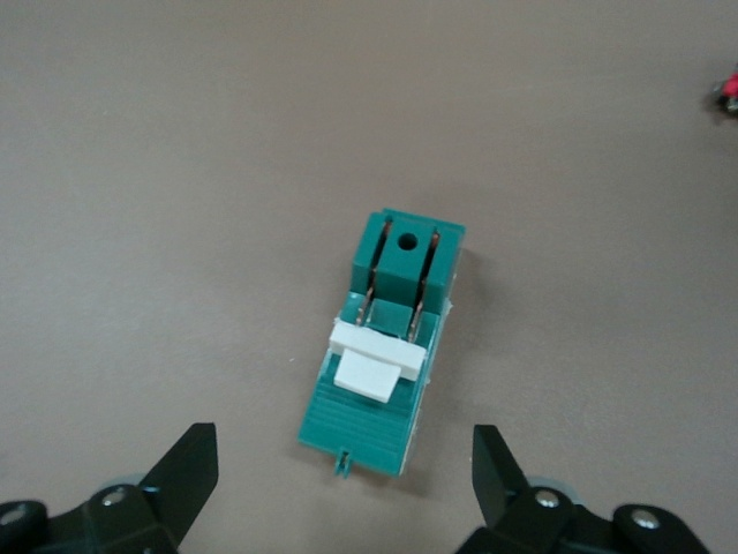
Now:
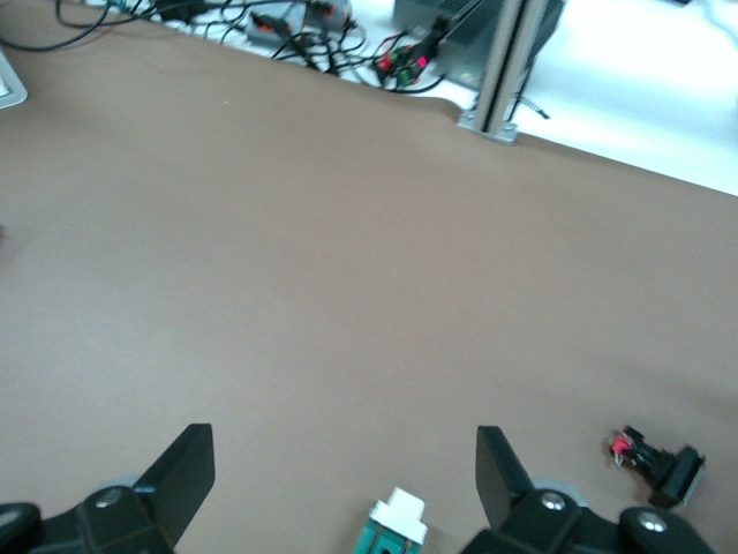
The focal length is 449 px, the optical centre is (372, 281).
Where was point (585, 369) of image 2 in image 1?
[660, 24]
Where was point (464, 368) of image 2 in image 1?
[484, 56]
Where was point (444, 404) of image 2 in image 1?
[465, 99]
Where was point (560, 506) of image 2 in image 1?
on the gripper
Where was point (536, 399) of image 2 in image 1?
[596, 70]
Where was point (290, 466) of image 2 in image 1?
[260, 208]
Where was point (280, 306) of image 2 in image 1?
[217, 40]
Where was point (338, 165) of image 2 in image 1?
out of view
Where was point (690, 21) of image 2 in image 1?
out of view
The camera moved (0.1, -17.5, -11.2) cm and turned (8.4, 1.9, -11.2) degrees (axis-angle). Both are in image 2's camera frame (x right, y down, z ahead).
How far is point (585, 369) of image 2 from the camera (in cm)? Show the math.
Same point in image 1: (660, 24)
Lens distortion: small
Without the rotation = (660, 24) rotated by (-8.4, -1.9, 11.2) degrees = (658, 162)
Shift in y = 162 - 369 = -207 px
Pixels from centre = 162 - 281 = -119 px
Depth = (focal length · move down - pixels from centre · move ahead) / shift = (449 · (-17.5) - (-119) · (-11.2)) / (-207) = (-7857.5 - 1332.8) / (-207) = -9190.3 / (-207) = 44.4 cm
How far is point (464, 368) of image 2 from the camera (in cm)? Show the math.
Same point in image 1: (484, 56)
Lens distortion: small
Without the rotation = (484, 56) rotated by (-8.4, -1.9, 11.2) degrees = (495, 157)
Shift in y = 157 - 368 = -211 px
Pixels from centre = 157 - 281 = -124 px
Depth = (focal length · move down - pixels from centre · move ahead) / shift = (449 · (-17.5) - (-124) · (-11.2)) / (-211) = (-7857.5 - 1388.8) / (-211) = -9246.3 / (-211) = 43.8 cm
